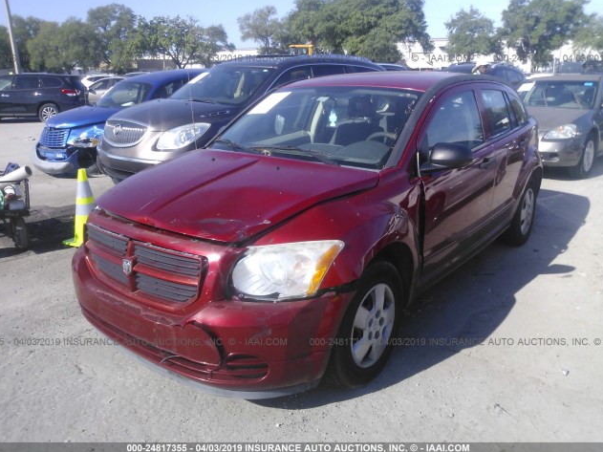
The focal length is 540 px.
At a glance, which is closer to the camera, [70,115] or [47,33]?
[70,115]

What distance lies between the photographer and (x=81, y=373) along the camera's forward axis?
3.33 metres

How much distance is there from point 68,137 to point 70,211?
2259mm

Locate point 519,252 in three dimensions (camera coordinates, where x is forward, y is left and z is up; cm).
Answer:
(550, -223, -27)

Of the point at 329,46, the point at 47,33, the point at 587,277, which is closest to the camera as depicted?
the point at 587,277

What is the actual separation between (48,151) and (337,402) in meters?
7.45

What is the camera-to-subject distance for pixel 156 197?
9.97 ft

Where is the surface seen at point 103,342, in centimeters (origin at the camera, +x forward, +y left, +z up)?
(365, 134, -79)

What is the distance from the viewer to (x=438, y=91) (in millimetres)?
3873

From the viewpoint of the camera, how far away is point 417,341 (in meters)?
3.73

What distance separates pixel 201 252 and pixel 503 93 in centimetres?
379

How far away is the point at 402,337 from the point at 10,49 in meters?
54.6

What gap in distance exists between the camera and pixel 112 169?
6478 millimetres

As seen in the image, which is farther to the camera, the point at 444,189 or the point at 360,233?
the point at 444,189

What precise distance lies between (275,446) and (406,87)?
8.47 ft

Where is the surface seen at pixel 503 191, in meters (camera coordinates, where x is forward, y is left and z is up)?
(4.80, -1.80, 0.31)

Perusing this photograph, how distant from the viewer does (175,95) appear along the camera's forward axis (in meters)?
7.69

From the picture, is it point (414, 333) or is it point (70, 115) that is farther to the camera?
point (70, 115)

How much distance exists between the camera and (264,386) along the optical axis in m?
2.68

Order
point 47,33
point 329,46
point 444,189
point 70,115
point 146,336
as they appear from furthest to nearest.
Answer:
point 47,33, point 329,46, point 70,115, point 444,189, point 146,336

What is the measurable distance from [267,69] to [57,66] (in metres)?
50.4

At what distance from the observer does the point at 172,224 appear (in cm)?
276

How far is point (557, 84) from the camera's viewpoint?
10016 mm
